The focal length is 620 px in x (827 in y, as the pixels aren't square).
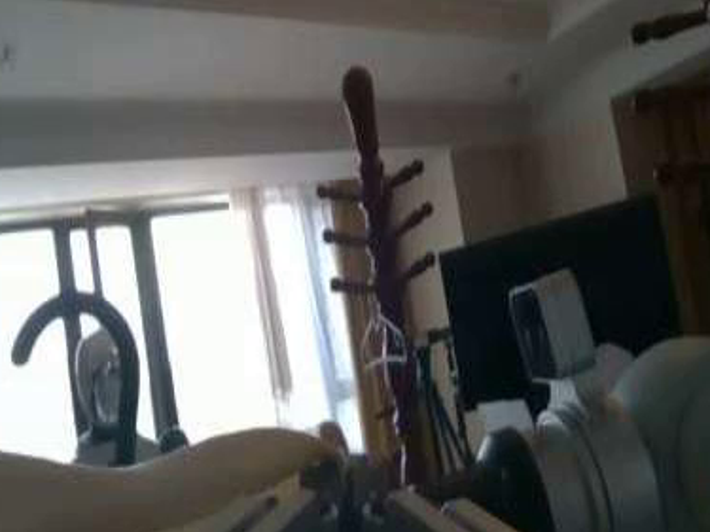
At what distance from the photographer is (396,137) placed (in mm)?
4600

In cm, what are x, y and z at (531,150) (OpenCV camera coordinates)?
(157.0, -77.8, 565.0)

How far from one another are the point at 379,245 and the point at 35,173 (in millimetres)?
2507

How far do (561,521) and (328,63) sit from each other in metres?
3.516

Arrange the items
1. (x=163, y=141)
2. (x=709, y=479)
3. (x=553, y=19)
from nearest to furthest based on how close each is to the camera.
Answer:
1. (x=709, y=479)
2. (x=163, y=141)
3. (x=553, y=19)

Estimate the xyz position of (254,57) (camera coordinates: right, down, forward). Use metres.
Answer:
(-0.554, -0.860, 3.372)

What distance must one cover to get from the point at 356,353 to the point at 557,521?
511.5 cm

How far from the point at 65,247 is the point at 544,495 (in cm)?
466.1

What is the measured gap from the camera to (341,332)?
541.5 centimetres

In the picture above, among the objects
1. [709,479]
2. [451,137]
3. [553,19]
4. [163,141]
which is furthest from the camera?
[451,137]

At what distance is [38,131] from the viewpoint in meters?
3.198

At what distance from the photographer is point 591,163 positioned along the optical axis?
5182 mm

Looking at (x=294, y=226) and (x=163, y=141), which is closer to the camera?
(x=163, y=141)

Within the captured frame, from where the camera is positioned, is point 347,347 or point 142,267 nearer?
point 142,267

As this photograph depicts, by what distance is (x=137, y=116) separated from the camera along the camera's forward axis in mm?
3529

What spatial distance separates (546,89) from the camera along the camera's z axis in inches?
206.32

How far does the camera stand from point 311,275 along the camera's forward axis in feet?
17.582

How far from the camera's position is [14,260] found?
416.9cm

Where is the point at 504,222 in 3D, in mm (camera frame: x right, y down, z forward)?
(1295, -286, 5476)

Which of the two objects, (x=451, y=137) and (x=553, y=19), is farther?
(x=451, y=137)

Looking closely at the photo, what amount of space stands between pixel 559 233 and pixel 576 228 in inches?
4.78

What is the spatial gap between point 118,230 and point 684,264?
14.415ft

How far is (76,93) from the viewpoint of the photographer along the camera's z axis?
319.0cm
